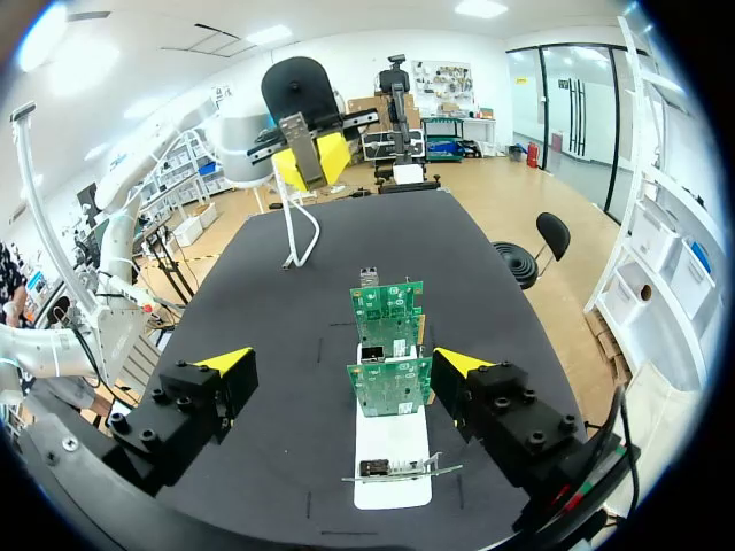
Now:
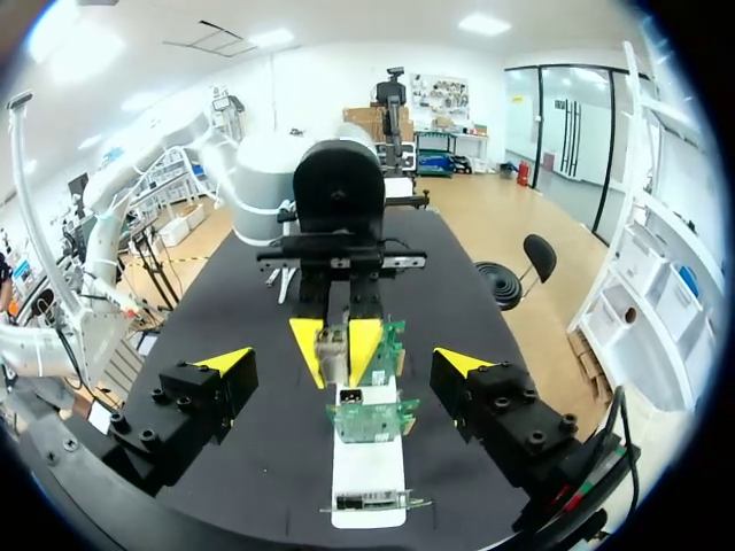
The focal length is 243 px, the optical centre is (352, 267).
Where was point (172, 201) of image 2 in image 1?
[184, 202]
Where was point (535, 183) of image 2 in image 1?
[545, 164]
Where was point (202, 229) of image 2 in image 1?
[215, 227]
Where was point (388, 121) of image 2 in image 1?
[394, 108]
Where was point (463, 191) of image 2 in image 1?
[473, 175]
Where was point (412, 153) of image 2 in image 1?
[421, 139]
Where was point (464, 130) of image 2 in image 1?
[470, 114]
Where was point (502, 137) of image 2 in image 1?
[509, 119]
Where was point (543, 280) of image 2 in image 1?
[558, 258]
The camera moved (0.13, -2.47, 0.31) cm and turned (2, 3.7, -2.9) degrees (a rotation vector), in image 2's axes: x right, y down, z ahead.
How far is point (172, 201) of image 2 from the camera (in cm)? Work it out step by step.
Same point in image 1: (184, 202)
Lens distortion: too large to triangulate
Depth by eye ≈ 382.0 cm
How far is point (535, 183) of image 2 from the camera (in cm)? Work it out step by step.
Same point in image 1: (545, 164)
Lens distortion: too large to triangulate
Depth by eye ≈ 301.2 cm
